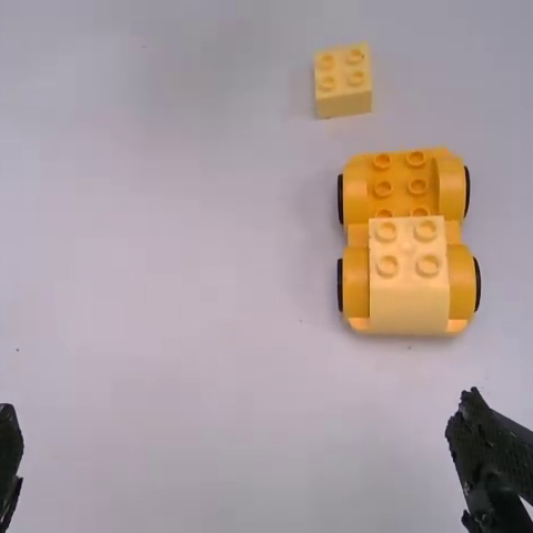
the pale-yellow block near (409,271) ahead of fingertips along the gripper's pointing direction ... 94 mm.
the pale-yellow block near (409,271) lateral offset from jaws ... Right: 76 mm.
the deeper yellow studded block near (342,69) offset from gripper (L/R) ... Right: 67 mm.
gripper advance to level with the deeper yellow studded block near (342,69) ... 206 mm.
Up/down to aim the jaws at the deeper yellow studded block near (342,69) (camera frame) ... Up.
